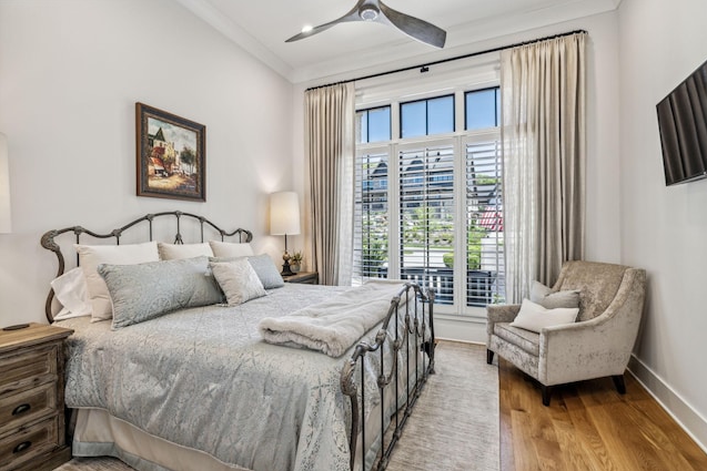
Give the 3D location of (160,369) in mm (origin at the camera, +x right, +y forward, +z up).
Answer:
(-907, 1634, -631)

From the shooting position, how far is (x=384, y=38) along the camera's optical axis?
12.9ft

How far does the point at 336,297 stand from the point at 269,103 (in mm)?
2972

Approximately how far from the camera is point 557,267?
333cm

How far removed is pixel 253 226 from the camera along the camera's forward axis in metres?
4.00

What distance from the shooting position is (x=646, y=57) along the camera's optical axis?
8.71 ft

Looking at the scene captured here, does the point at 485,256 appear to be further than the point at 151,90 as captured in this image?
Yes

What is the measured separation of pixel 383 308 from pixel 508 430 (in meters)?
1.13

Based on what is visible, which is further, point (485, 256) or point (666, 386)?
point (485, 256)

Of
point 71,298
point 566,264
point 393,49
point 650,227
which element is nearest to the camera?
point 71,298

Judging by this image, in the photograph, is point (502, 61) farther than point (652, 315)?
Yes

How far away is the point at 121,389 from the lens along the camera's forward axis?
1.70 meters

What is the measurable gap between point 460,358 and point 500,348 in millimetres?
519

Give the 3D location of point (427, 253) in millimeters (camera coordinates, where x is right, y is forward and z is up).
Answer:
(873, 4069, -207)

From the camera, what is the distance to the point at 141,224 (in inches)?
110

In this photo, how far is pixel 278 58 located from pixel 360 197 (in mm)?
2009

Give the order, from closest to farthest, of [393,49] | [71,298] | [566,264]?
[71,298]
[566,264]
[393,49]

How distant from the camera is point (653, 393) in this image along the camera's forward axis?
8.45 feet

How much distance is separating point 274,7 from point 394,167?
2083mm

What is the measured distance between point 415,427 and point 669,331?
6.17 ft

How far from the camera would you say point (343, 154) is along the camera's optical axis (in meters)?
4.38

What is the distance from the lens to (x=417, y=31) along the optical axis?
8.61ft

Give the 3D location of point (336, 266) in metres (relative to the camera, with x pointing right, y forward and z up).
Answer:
(-0.21, 4.38, -0.39)
